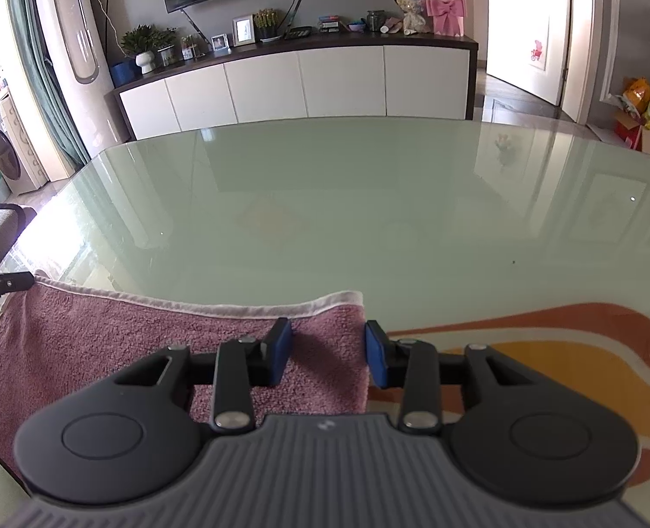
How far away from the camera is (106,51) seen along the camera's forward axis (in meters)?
1.352

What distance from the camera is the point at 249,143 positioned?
0.357 metres

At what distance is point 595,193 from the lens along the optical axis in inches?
9.13

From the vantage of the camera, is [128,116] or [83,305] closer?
[83,305]

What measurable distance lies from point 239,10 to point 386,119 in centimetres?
156.9

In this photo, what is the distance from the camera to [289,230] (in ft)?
0.789

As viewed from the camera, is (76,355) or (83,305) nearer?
(76,355)

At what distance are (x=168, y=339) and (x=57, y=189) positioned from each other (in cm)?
232.4

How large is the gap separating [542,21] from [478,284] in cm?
226.5

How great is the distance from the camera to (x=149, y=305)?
7.47 inches

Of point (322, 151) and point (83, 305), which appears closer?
point (83, 305)

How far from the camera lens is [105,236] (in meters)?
0.273

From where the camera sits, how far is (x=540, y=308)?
0.166 meters

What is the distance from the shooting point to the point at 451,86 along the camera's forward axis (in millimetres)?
1143

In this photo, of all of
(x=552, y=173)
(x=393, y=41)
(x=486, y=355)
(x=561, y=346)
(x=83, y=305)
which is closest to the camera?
(x=486, y=355)

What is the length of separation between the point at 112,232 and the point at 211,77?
54.57 inches

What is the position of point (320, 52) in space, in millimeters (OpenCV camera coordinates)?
(-21, -897, 1151)

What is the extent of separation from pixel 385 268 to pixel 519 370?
13.7 centimetres

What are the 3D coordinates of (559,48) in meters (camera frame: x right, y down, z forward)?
(1.459, -1.314, 1.219)

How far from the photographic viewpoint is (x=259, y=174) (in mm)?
303

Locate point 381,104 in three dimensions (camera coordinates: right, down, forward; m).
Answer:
(0.253, -0.707, 1.281)

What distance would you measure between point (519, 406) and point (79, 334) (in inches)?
10.00

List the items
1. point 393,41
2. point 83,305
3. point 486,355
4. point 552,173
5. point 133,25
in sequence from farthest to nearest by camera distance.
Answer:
point 133,25 → point 393,41 → point 552,173 → point 83,305 → point 486,355
